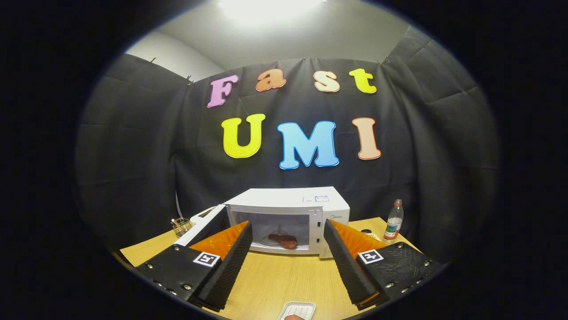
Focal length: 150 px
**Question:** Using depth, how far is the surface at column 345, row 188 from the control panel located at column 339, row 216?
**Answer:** 451 millimeters

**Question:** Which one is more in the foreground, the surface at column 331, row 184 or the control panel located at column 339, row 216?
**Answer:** the control panel located at column 339, row 216

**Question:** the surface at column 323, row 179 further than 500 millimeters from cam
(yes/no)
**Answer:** yes

